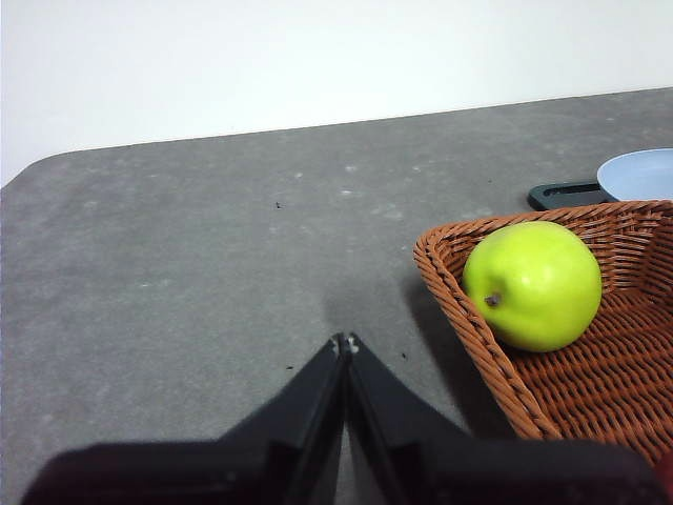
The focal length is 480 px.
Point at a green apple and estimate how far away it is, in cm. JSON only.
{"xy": [531, 276], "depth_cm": 24.7}
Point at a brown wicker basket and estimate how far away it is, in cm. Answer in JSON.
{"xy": [604, 388], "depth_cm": 25.9}
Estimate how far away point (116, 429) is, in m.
0.27
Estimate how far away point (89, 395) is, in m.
0.30
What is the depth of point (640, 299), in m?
0.33
